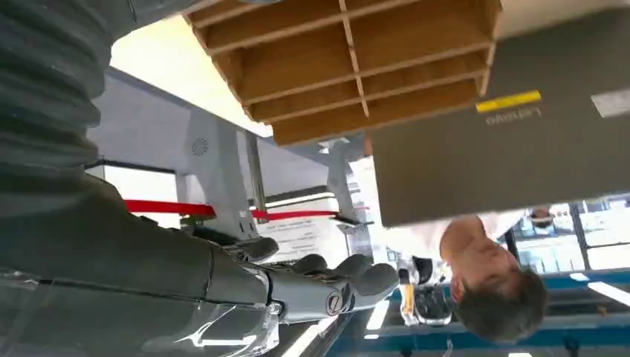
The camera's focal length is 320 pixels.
### Where along the depth axis is the surface at (228, 42), counting from the camera (meters)? Just the number.
0.23

### Where along the depth axis is the surface at (230, 237), counting from the camera (meters)? Just the number.
1.46

### Where along the depth axis is the surface at (400, 82), counting from the camera (meters)? Just the number.
0.27

### Where along the depth axis is the surface at (388, 86), counting from the camera (meters)? Just the number.
0.28

### Where along the depth axis is the surface at (429, 300), counting from the camera (meters)? Just the number.
1.95

